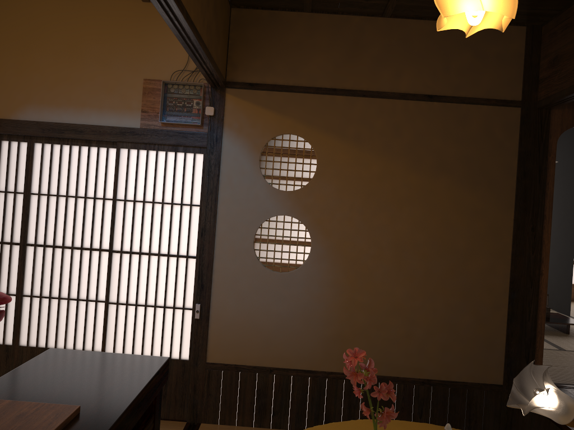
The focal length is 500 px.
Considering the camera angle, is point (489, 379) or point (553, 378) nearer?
point (489, 379)

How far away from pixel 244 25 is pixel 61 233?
3436 millimetres

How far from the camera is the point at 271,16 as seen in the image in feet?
11.9

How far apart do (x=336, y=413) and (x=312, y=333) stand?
0.59 meters

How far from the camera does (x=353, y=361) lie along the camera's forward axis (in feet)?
5.47

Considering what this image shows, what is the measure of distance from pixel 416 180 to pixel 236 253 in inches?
55.5

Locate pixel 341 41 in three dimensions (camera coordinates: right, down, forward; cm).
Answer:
(40, -116, 362)

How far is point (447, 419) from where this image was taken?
356cm

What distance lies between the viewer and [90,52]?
12.0 ft

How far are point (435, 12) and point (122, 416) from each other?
3210mm

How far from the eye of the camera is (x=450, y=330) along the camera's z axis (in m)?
3.58

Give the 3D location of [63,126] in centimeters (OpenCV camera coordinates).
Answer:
(-164, -54, 363)

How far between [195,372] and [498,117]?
2.86 metres

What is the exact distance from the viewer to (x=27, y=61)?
3653mm

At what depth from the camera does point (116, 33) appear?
3.64 meters

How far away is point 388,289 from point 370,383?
2009mm

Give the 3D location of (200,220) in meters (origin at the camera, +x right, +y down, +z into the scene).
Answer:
(-0.63, 0.15, 3.63)

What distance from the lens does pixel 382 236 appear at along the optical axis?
11.8ft

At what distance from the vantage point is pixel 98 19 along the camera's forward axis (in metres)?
3.65
